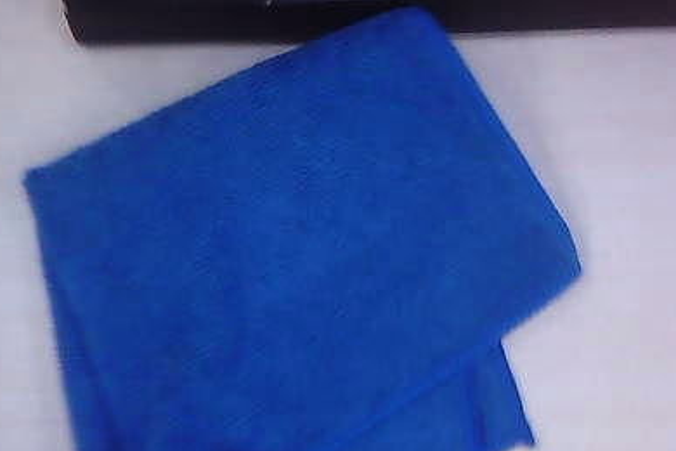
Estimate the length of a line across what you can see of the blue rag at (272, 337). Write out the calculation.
Actual span ~ 19.2 cm
Opposite edges: (64, 393), (578, 255)
Span in pixels = sqrt((578 - 64)**2 + (393 - 255)**2) = 532 px
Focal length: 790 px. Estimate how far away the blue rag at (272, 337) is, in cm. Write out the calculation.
Depth = focal length * actual span / span in pixels = 790 * 19.2 / 532 = 28.5 cm
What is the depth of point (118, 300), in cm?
28.0
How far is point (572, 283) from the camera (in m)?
0.290
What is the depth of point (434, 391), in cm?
28.2
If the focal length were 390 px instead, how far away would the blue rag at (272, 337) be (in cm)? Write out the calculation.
Depth = focal length * actual span / span in pixels = 390 * 19.2 / 532 = 14.1 cm
